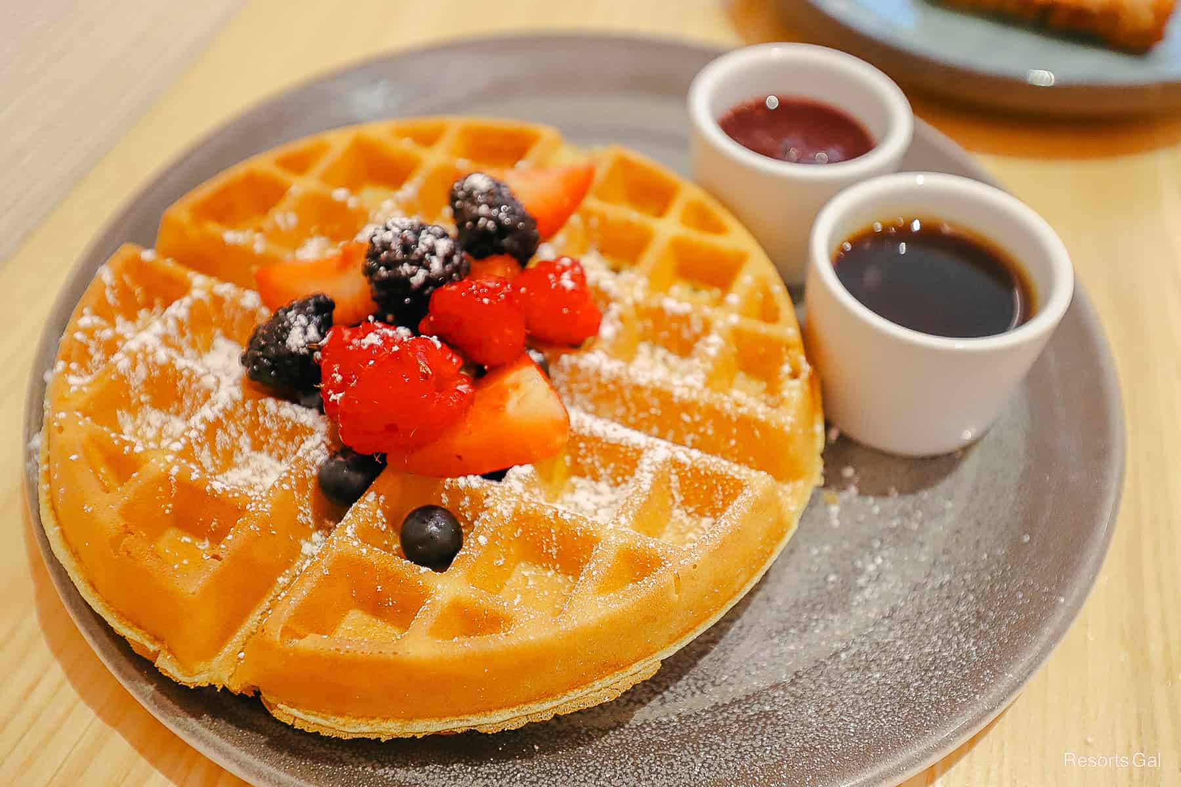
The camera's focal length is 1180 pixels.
narrower than 4 in, the small white cup @ <909, 361>?
yes
Looking at the waffle @ <537, 537>, how wide is it?
roughly 6.9 in
Could you tell me the width of the blackberry @ <410, 268>?
roughly 0.8 in
What's the minimum gripper opening that fits around the raspberry @ <391, 387>?
roughly 1.0 in
